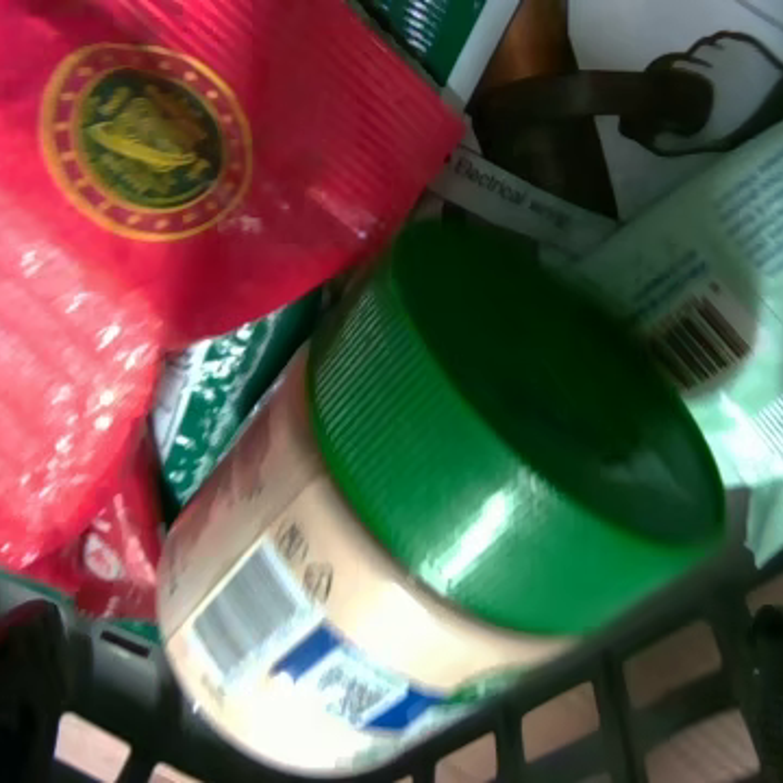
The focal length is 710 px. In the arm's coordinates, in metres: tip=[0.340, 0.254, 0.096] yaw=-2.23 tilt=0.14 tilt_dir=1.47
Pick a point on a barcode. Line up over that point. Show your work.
Barcode: pixel (257, 610)
Going straight down, the gripper lands at: (391, 633)
Error right in the picture ≈ -0.021 m
Error up in the picture ≈ -0.005 m (measured in the arm's xy plane; from this camera angle, the point appears above the landing spot)
Picture right, in the arm's axes = (cos(yaw), sin(yaw)) = (cos(-2.23), sin(-2.23)) = (-0.612, -0.790)
Picture up, in the arm's axes = (-sin(yaw), cos(yaw)) = (0.790, -0.612)
Move = error right × picture right + error up × picture up = -0.021 × (-0.612, -0.790) + (-0.005) × (0.790, -0.612) = (0.009, 0.020) m
Target = tip + move = (0.340, 0.254) + (0.009, 0.020) = (0.349, 0.274) m
Length of the move = √(0.009² + 0.020²) = 0.022 m
Lined up to begin with (within 0.02 m)? 0.022 ≥ 0.02, so no
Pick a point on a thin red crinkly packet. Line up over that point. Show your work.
Thin red crinkly packet: pixel (157, 155)
Going straight down, the gripper lands at: (391, 633)
Error right in the picture ≈ -0.040 m
Error up in the picture ≈ 0.055 m
Picture right, in the arm's axes = (cos(yaw), sin(yaw)) = (cos(-2.23), sin(-2.23)) = (-0.612, -0.790)
Picture up, in the arm's axes = (-sin(yaw), cos(yaw)) = (0.790, -0.612)
Move = error right × picture right + error up × picture up = -0.040 × (-0.612, -0.790) + 0.055 × (0.790, -0.612) = (0.068, -0.002) m
Target = tip + move = (0.340, 0.254) + (0.068, -0.002) = (0.408, 0.252) m
Length of the move = √(0.068² + (-0.002)²) = 0.068 m
Lined up to begin with (within 0.02 m)? 0.068 ≥ 0.02, so no
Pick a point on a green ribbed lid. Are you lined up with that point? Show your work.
Green ribbed lid: pixel (518, 460)
Going straight down, the gripper lands at: (391, 633)
Error right in the picture ≈ 0.014 m
Error up in the picture ≈ 0.029 m
Picture right, in the arm's axes = (cos(yaw), sin(yaw)) = (cos(-2.23), sin(-2.23)) = (-0.612, -0.790)
Picture up, in the arm's axes = (-sin(yaw), cos(yaw)) = (0.790, -0.612)
Move = error right × picture right + error up × picture up = 0.014 × (-0.612, -0.790) + 0.029 × (0.790, -0.612) = (0.014, -0.029) m
Target = tip + move = (0.340, 0.254) + (0.014, -0.029) = (0.354, 0.225) m
Length of the move = √(0.014² + (-0.029)²) = 0.032 m
Lined up (within 0.02 m)? 0.032 ≥ 0.02, so no
